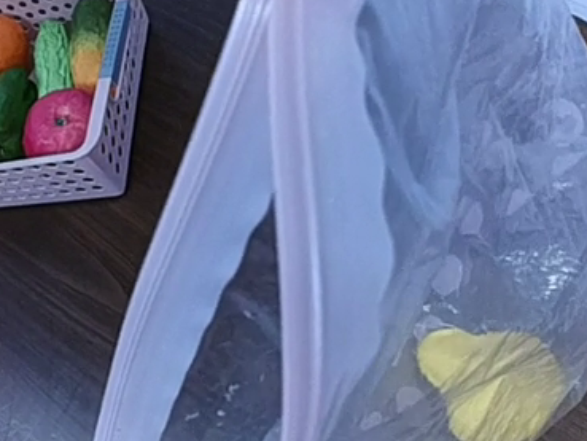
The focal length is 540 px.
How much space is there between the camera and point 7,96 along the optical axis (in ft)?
1.300

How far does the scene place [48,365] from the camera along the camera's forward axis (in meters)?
0.374

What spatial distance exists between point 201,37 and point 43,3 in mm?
162

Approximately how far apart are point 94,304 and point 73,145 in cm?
12.1

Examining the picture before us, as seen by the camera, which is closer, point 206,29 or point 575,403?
point 575,403

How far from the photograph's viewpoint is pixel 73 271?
0.401 meters

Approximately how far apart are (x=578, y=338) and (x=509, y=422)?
0.078 metres

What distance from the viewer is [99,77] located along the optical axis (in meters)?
0.361

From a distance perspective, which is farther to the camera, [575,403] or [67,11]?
[67,11]

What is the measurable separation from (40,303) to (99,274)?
5.7 centimetres

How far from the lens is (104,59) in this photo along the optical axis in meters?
0.367

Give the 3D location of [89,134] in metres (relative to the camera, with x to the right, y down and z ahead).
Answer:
(-0.136, -0.058, 0.342)

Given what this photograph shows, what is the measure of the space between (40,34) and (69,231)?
19.4 cm

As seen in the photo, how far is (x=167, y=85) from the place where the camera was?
45.5 centimetres

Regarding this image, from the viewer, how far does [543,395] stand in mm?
324

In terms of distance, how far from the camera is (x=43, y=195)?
1.316 ft

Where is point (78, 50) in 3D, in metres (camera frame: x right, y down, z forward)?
(-0.178, -0.142, 0.410)

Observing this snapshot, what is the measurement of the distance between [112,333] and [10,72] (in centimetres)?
24.6

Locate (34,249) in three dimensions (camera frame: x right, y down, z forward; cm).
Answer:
(-21.5, 2.4, 41.2)

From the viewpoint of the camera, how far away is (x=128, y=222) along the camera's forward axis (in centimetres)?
41.0
